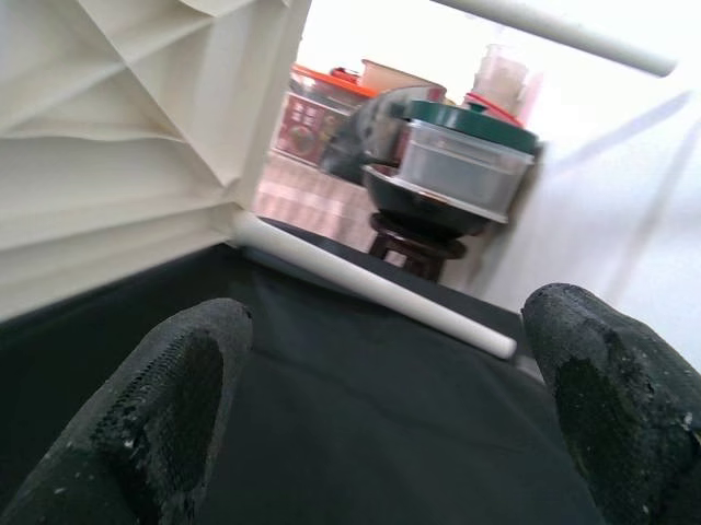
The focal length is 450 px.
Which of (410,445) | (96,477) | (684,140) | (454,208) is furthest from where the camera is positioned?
(454,208)

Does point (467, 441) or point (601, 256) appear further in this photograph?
point (601, 256)

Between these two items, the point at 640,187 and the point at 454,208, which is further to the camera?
the point at 454,208

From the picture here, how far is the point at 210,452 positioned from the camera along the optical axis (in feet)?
0.254

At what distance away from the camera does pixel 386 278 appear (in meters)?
0.686

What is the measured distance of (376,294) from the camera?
580 millimetres

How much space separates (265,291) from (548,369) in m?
0.443

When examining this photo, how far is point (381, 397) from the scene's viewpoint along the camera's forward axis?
39.1 cm

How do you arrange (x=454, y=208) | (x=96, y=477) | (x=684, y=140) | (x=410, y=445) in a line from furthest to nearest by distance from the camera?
(x=454, y=208)
(x=684, y=140)
(x=410, y=445)
(x=96, y=477)

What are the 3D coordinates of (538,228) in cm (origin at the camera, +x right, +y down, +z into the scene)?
(34.8, -5.4, 82.7)

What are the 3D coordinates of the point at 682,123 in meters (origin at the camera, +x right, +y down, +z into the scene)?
(0.362, -0.146, 0.487)

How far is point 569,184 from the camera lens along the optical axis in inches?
30.18

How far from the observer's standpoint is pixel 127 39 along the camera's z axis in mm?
300

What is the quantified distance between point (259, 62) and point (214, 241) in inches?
8.51

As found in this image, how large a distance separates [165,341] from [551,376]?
73 mm

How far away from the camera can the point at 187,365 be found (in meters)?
0.070

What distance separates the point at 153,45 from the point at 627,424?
1.168 ft

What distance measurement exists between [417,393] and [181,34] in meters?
0.363

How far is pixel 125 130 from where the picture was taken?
0.349 m

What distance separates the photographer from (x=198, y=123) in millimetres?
427

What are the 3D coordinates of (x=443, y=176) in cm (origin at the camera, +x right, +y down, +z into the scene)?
(21.8, -19.0, 105.2)

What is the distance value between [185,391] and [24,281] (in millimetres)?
349

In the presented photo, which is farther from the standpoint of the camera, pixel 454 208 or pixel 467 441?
pixel 454 208
